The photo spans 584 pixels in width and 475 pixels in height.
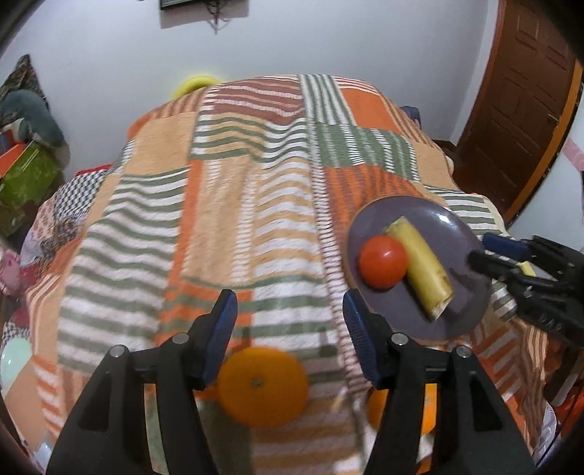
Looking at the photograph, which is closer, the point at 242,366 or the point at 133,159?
the point at 242,366

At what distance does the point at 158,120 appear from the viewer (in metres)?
0.323

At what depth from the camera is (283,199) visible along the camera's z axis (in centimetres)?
26.7

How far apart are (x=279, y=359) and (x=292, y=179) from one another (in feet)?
0.698

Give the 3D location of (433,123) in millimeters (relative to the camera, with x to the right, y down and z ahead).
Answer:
(1200, -960, 1503)

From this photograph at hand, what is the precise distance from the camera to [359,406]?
14.6 cm

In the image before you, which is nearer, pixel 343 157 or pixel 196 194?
pixel 196 194

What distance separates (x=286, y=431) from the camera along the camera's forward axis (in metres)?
0.135

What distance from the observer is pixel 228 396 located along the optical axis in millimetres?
123

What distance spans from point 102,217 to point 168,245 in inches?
4.08

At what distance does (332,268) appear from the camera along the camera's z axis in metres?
0.234

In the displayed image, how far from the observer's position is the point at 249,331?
191 millimetres

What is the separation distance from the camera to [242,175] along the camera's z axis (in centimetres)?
29.7

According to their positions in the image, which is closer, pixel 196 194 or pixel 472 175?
pixel 196 194

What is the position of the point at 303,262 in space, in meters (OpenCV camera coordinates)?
(0.011, 0.025, 0.225)

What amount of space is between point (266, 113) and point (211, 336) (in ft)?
1.300

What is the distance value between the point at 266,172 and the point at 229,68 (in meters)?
0.968

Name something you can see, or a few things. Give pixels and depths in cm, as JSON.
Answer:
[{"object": "patchwork blanket", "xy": [223, 204], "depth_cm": 26.6}, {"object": "orange", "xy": [263, 386], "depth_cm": 12.6}]
